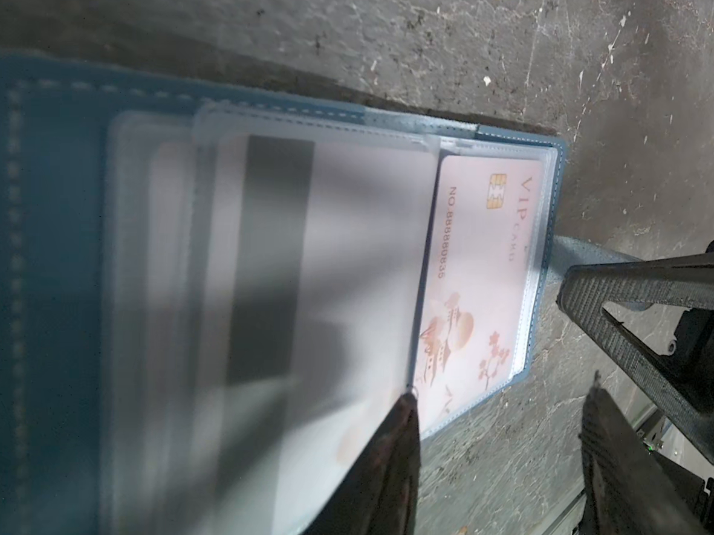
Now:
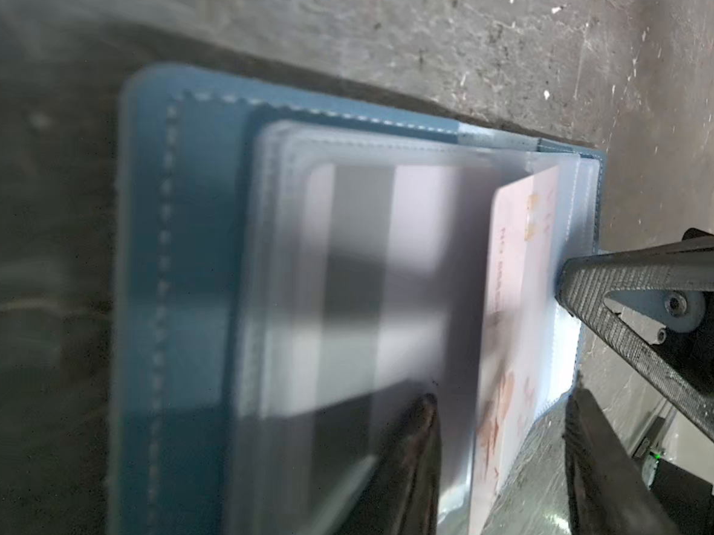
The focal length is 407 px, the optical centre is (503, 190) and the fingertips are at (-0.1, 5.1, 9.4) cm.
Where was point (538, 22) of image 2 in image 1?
[472, 8]
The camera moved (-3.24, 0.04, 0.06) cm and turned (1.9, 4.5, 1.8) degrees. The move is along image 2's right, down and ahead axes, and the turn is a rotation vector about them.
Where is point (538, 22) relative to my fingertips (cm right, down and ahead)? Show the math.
Match in image 1: (472, 8)
Lens distortion: small
Without the rotation = (472, 8) rotated by (-1.9, -4.5, -1.8) degrees = (435, 24)
Parallax in x = 435 − 538 = -103 px
Pixels from centre = 435 − 503 = -68 px
Depth = (focal length × move right − pixels from centre × move ahead) / parallax = (407 × (-3.24) − (-68) × 0.06) / (-103) = (-1318.68 − (-4.08)) / (-103) = -1314.6 / (-103) = 12.8 cm
Right of the camera ≈ 1.1 cm
Down from the camera ≈ -4.9 cm
From the fingertips = (right, down, depth) − fingertips = (1.1, -4.9, 12.8) − (-0.1, 5.1, 9.4) = (1.2, -10.0, 3.4) cm
Between the fingers? no
